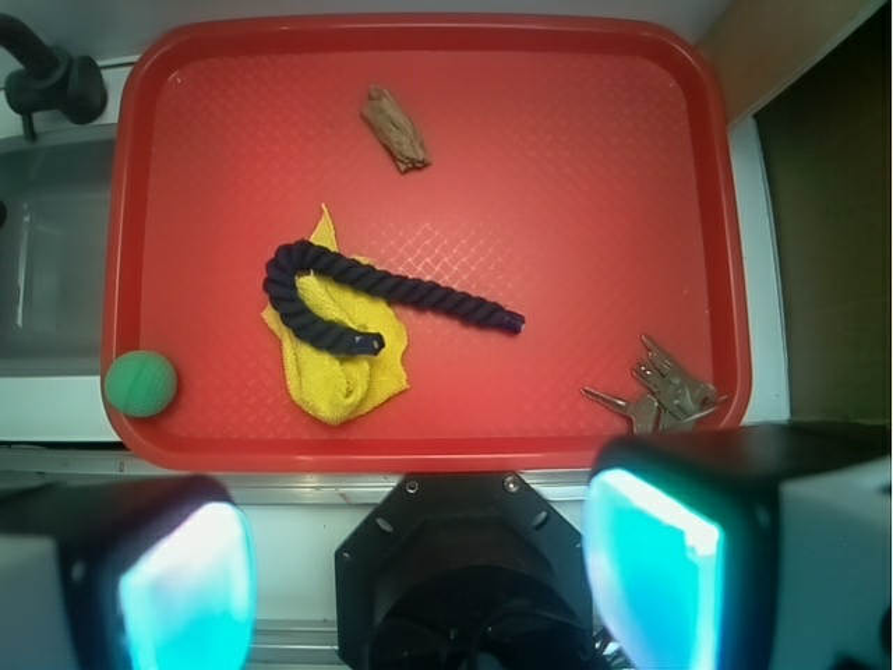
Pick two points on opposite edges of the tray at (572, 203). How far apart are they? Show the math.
Actual size ≈ 42.2 cm
Edge pixels: (109, 243), (738, 243)
Size in pixels = 738 - 109 = 629 px
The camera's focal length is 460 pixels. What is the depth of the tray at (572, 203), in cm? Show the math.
Distance from the camera = focal length · actual size / size in pixels = 460 · 42.2 / 629 = 30.9 cm
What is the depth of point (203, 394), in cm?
29.9
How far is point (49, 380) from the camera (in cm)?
31.0
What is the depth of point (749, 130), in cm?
32.8
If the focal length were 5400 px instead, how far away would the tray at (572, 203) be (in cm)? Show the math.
Distance from the camera = focal length · actual size / size in pixels = 5400 · 42.2 / 629 = 362.3 cm
